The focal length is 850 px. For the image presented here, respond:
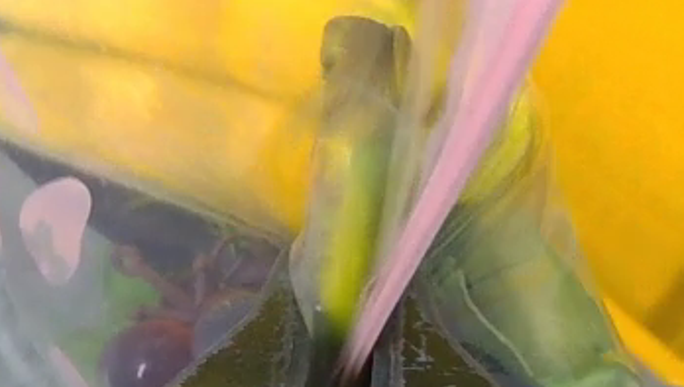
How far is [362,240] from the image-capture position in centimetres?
12.5

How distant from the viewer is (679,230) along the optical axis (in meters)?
0.445

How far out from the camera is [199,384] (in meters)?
0.090

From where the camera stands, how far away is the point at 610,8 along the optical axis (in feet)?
1.570

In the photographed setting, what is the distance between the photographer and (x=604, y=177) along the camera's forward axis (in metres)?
0.456

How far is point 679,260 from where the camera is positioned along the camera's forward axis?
0.442 m

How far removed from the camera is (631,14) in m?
0.476

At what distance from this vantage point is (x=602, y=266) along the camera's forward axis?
44.5cm
